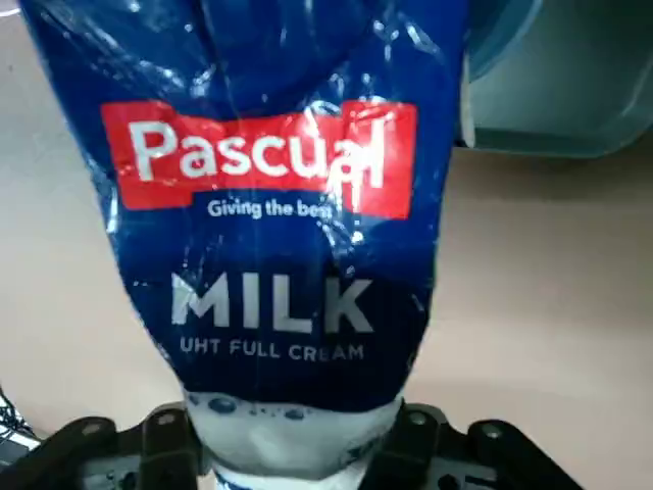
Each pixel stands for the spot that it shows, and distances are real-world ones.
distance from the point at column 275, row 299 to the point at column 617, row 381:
43.1cm
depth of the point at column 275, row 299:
8.1cm
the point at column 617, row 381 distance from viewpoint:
37.8cm
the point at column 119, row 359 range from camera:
46.3cm
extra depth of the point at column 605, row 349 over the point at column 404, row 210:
28.3cm
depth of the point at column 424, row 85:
6.8cm
